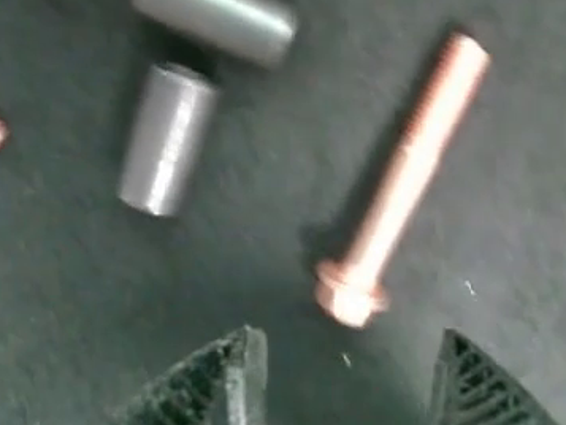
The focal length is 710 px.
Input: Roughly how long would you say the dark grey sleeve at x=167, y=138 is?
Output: 3.6 cm
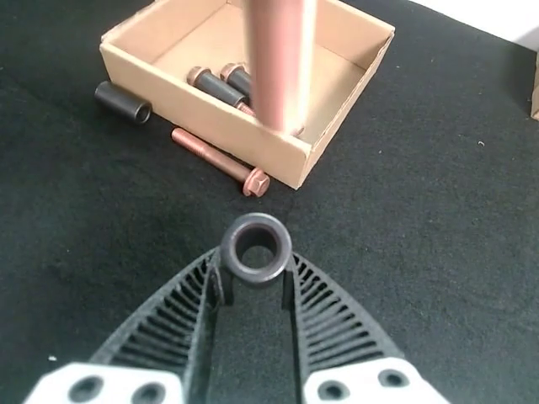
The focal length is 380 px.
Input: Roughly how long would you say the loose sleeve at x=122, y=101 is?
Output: 3.9 cm
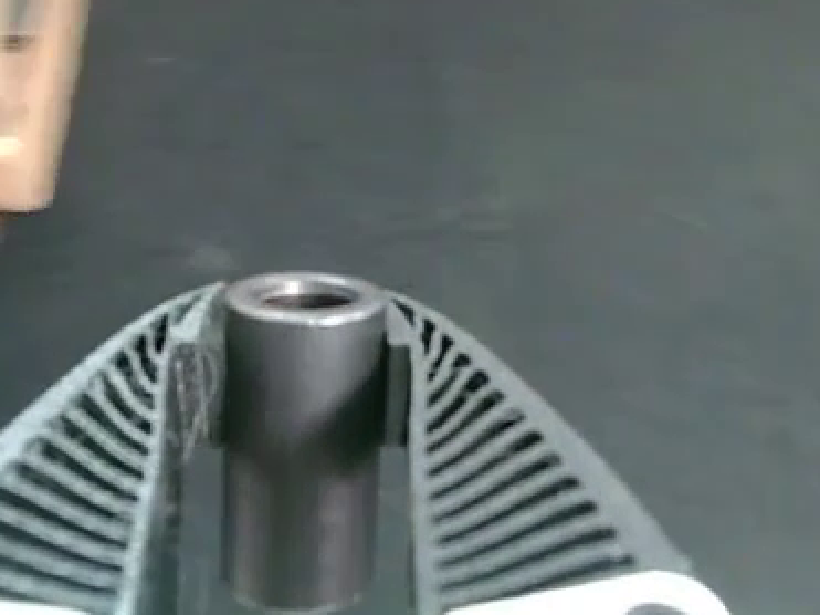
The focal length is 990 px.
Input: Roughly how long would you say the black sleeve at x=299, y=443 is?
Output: 4.2 cm
